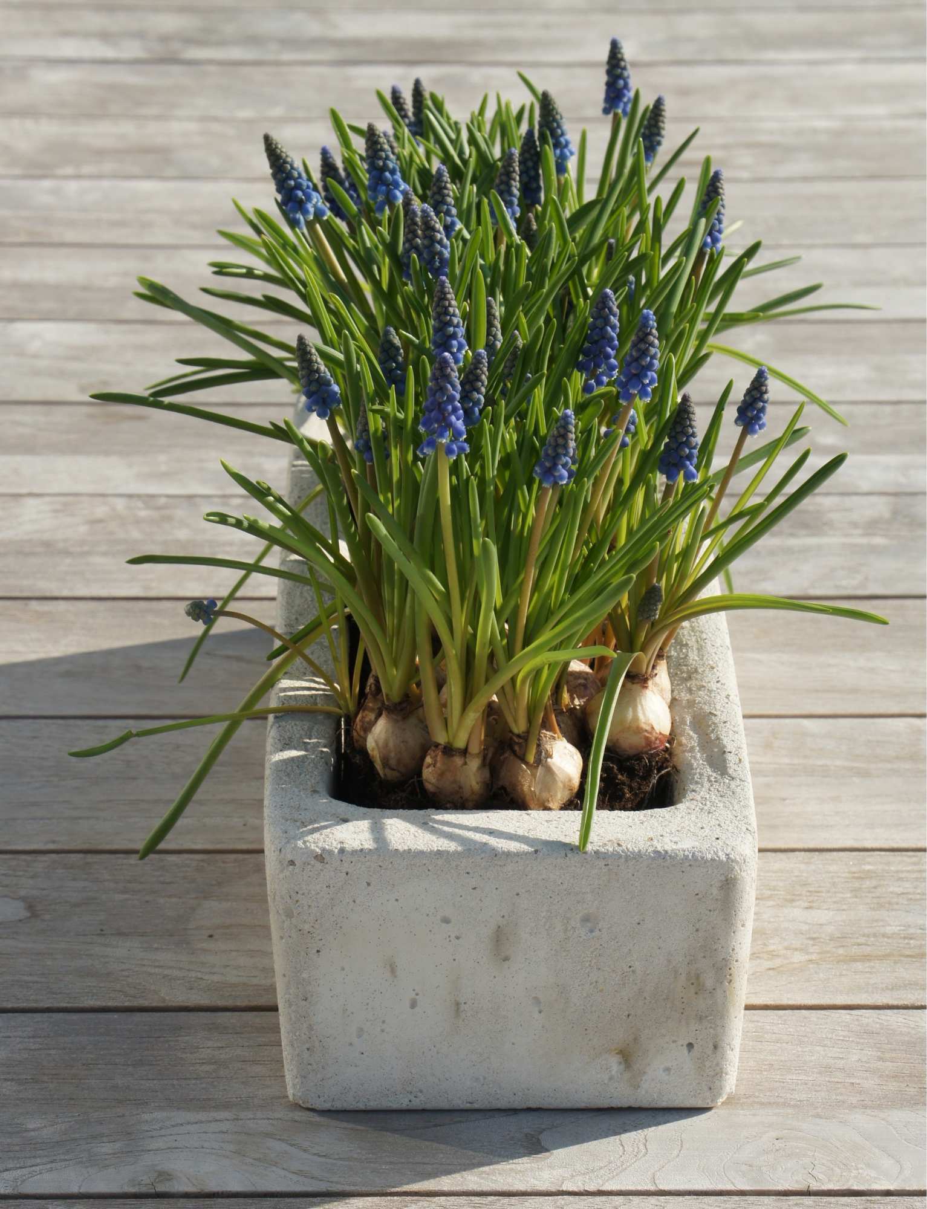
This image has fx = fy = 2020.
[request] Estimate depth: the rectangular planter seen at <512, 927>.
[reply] 72.4 centimetres
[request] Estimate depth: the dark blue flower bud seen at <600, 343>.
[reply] 70.4 centimetres
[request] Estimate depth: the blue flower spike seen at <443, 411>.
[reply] 64.7 centimetres
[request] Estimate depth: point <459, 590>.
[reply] 71.8 centimetres
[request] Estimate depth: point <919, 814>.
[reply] 91.9 centimetres
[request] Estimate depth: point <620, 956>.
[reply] 73.1 centimetres
